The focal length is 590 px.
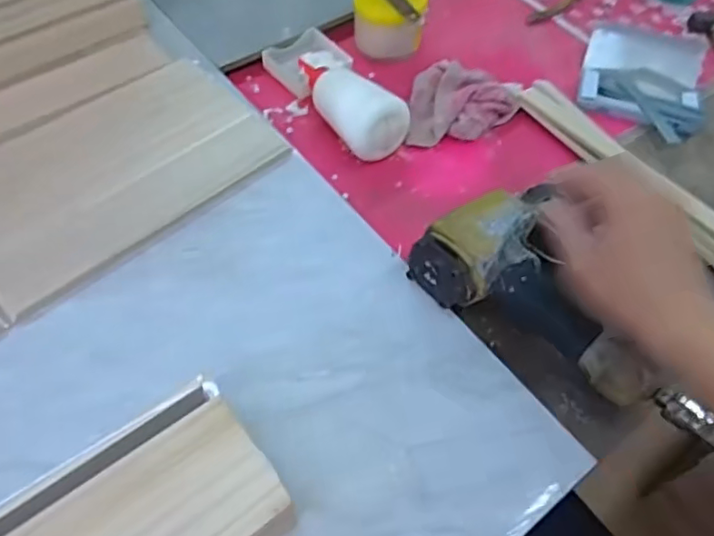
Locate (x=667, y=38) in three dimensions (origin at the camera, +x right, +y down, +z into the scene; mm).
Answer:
(377, -279, 714)

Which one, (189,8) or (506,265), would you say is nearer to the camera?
(506,265)

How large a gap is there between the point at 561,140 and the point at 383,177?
0.614ft

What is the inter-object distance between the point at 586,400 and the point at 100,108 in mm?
506

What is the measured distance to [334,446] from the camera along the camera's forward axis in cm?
40.3

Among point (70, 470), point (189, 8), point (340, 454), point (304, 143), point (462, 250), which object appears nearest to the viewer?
point (70, 470)

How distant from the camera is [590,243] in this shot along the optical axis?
0.375m

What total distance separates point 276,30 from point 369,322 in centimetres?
38.2

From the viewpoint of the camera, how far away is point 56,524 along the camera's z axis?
316 mm

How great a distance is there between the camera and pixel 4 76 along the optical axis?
56.6 centimetres

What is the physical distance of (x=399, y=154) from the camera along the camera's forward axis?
590mm

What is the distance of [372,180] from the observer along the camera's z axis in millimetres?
569

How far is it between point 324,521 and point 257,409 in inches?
3.44

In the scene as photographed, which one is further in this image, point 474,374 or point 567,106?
point 567,106

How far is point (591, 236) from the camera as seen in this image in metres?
0.377

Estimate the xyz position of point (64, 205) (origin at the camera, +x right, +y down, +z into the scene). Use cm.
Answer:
(-25.0, -5.3, 50.1)

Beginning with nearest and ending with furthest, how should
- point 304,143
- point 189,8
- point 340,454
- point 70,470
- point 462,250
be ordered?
point 70,470, point 340,454, point 462,250, point 304,143, point 189,8

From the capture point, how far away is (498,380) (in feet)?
1.440

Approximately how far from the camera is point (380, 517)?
383 mm

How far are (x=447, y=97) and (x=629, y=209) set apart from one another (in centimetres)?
27.7

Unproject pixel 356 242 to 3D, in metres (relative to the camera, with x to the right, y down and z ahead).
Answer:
(0.000, -0.022, 0.496)

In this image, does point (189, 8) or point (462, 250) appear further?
point (189, 8)

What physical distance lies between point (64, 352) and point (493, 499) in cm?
32.0
